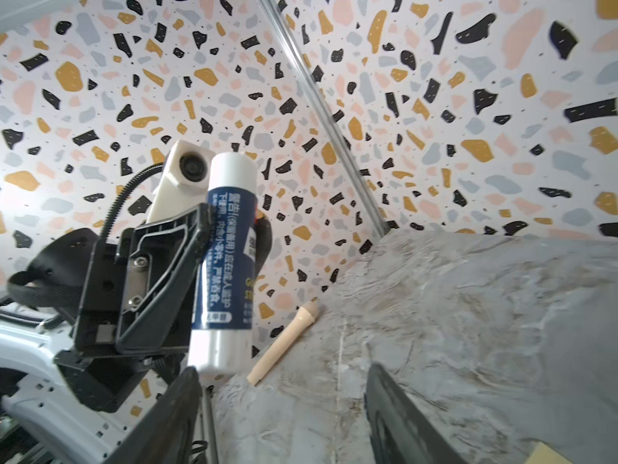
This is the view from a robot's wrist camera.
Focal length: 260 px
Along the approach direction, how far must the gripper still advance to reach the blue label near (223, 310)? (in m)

Ignoring sideways offset, the blue label near (223, 310) is ahead of the fingertips along the gripper's axis by 0.017 m.

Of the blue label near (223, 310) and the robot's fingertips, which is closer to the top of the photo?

The blue label near (223, 310) is nearer the top of the photo than the robot's fingertips.

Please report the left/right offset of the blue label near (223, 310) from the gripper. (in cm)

The left/right gap between the gripper fingers and the blue label near (223, 310) measures 2.2 cm left.

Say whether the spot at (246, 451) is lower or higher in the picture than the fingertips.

In the picture, the spot at (246, 451) appears lower than the fingertips.

